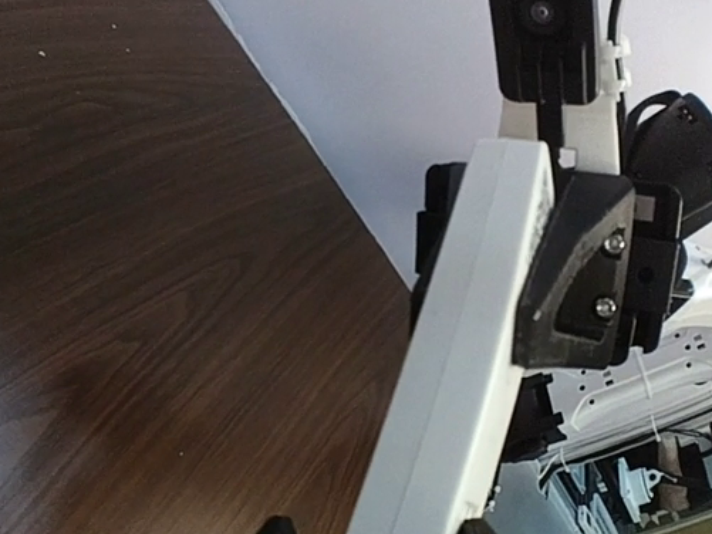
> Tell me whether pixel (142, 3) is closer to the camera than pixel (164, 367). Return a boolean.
False
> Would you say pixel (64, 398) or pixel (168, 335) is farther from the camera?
Pixel (168, 335) is the more distant one.
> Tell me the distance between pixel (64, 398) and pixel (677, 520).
Straight line: 3.277 m.
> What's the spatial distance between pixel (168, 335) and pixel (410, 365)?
Around 0.283 m, point to point.
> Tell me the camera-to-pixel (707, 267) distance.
Depth: 0.276 m.
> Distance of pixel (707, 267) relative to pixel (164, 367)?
I get 0.392 m.
